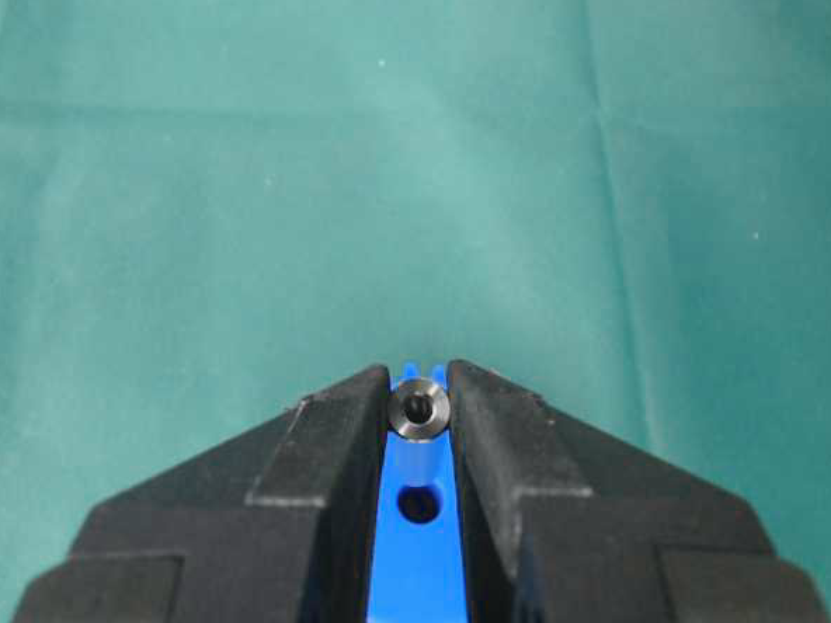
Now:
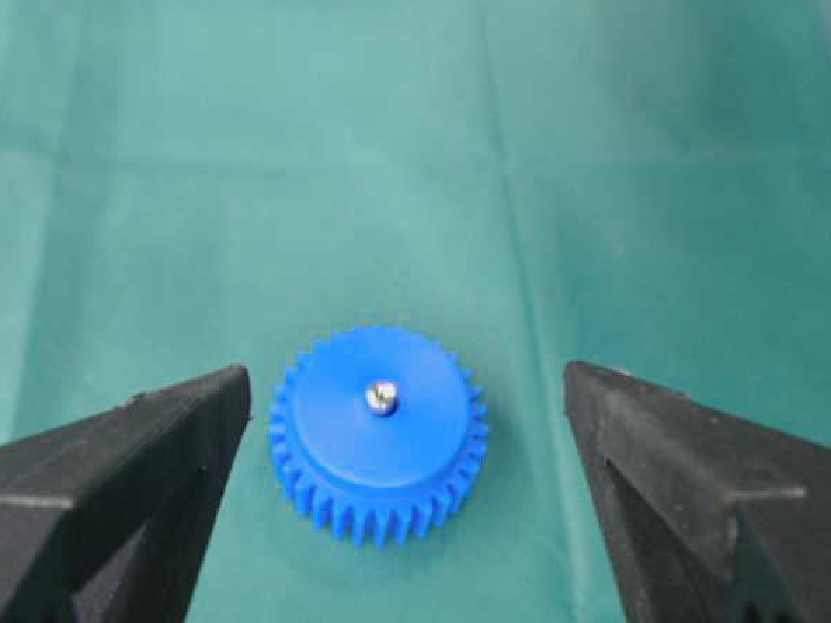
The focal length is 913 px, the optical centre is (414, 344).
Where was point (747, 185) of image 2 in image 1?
out of view
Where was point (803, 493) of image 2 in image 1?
on the gripper
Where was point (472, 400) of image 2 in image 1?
hidden
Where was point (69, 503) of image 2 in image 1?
on the gripper
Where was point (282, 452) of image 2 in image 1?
hidden
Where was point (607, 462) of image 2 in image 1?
on the gripper
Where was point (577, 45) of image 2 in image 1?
out of view
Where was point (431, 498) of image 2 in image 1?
hidden
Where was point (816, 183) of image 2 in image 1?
out of view
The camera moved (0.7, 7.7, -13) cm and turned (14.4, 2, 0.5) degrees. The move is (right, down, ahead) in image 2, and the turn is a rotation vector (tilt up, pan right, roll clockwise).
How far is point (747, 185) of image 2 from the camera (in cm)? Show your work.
Match in image 1: out of view, so can't triangulate
Depth by eye ≈ 50.8 cm
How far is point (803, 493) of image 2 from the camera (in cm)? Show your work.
Match in image 1: it moves with the camera, so can't triangulate
Depth by eye ≈ 9.3 cm
